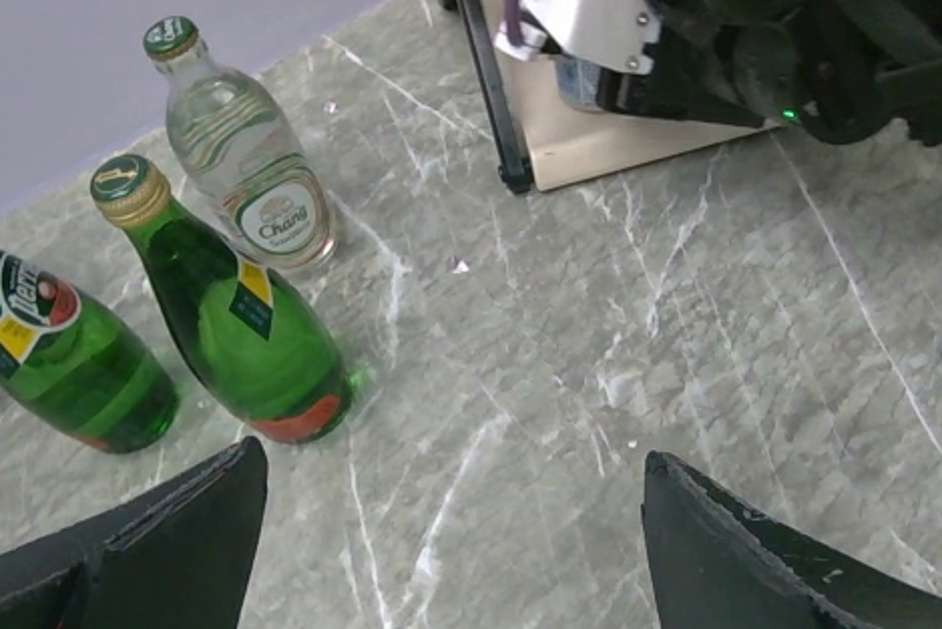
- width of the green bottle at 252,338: 5.0 centimeters
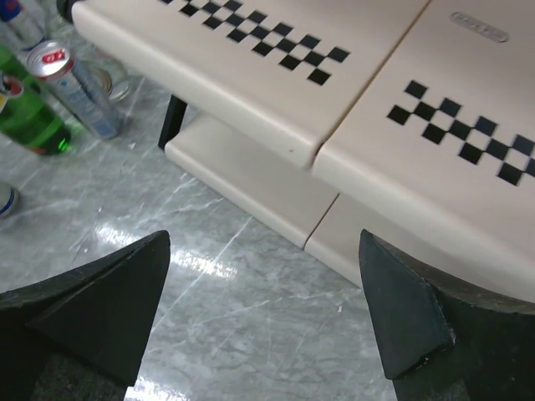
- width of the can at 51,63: 4.8 centimeters
